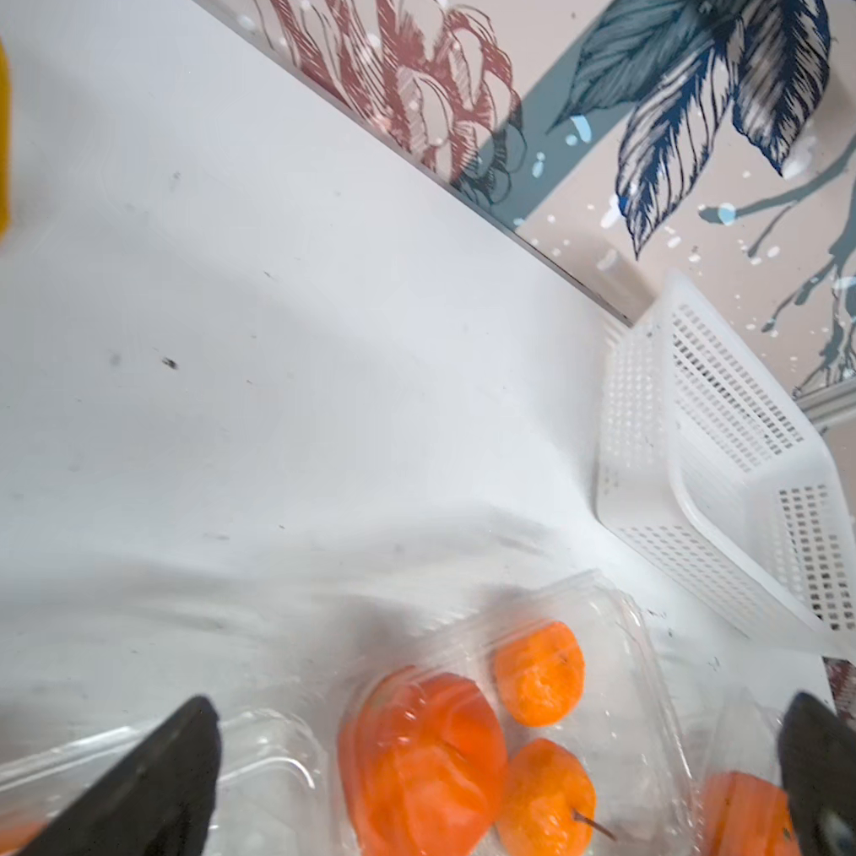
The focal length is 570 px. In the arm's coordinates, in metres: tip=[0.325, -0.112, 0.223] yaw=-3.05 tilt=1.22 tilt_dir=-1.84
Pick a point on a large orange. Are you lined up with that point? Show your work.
Large orange: at (547, 780)
Where the gripper would land if it went straight down: (124, 773)
Offset right in the picture ≈ 0.197 m
Offset up in the picture ≈ 0.001 m
Picture right, in the arm's axes = (cos(yaw), sin(yaw)) = (cos(-3.05), sin(-3.05)) = (-0.996, -0.091)
Picture up, in the arm's axes = (-sin(yaw), cos(yaw)) = (0.091, -0.996)
Move = offset right × picture right + offset up × picture up = 0.197 × (-0.996, -0.091) + 0.001 × (0.091, -0.996) = (-0.196, -0.019) m
New position = tip + move = (0.325, -0.112) + (-0.196, -0.019) = (0.129, -0.131) m
Distance to move = √((-0.196)² + (-0.019)²) = 0.197 m
Lined up (within 0.02 m)? 0.197 ≥ 0.02, so no
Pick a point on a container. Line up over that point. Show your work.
Container: at (620, 731)
Where the gripper would land if it went straight down: (124, 773)
Offset right in the picture ≈ 0.319 m
Offset up in the picture ≈ 0.034 m
Picture right, in the arm's axes = (cos(yaw), sin(yaw)) = (cos(-3.05), sin(-3.05)) = (-0.996, -0.091)
Picture up, in the arm's axes = (-sin(yaw), cos(yaw)) = (0.091, -0.996)
Move = offset right × picture right + offset up × picture up = 0.319 × (-0.996, -0.091) + 0.034 × (0.091, -0.996) = (-0.315, -0.063) m
New position = tip + move = (0.325, -0.112) + (-0.315, -0.063) = (0.010, -0.175) m
Distance to move = √((-0.315)² + (-0.063)²) = 0.321 m
Lined up before the move (within 0.02 m)? 0.321 ≥ 0.02, so no
